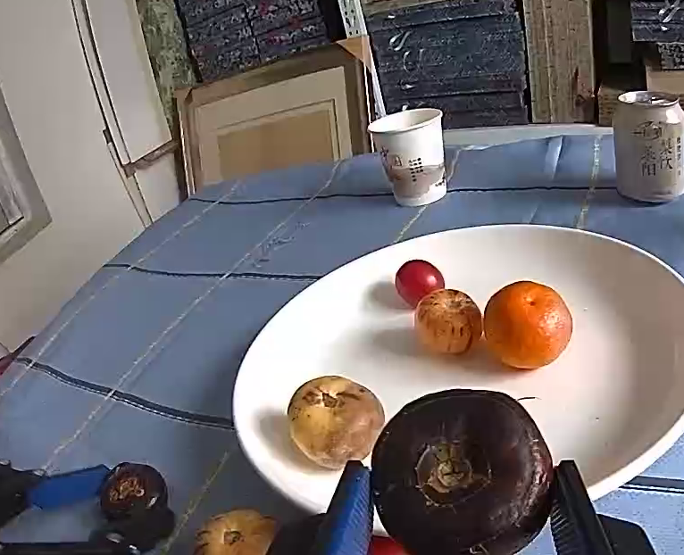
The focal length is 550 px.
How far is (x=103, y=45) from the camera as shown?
141.3cm

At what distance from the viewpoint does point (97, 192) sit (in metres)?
1.480

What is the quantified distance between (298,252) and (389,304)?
0.542 ft

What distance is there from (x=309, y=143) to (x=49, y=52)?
31.85 inches

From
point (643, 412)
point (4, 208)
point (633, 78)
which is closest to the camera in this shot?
point (643, 412)

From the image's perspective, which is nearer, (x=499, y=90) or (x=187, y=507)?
(x=187, y=507)

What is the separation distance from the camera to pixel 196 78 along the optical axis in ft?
5.650

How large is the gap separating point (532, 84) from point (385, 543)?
4.227 feet

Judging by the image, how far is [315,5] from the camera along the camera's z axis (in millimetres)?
1422

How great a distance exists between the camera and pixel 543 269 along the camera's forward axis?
0.351m

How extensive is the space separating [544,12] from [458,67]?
0.856 feet

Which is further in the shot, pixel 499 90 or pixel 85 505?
pixel 499 90

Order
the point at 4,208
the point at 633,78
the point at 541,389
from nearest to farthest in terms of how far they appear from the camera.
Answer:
the point at 541,389 → the point at 633,78 → the point at 4,208

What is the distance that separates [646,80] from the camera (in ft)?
3.533

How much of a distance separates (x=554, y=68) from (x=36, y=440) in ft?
4.234

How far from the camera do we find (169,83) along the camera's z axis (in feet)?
5.378

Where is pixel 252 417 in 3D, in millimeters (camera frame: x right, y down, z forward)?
(-48, 71, 277)

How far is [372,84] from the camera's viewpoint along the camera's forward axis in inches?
53.88

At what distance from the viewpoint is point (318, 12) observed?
1.429 metres

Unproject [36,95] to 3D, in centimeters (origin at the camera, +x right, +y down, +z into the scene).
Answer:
(-85.6, -50.5, 128.0)

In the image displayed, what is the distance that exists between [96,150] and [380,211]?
1.229m

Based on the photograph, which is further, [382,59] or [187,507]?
[382,59]

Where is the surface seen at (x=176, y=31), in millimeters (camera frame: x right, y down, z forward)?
(-574, -801, 1628)
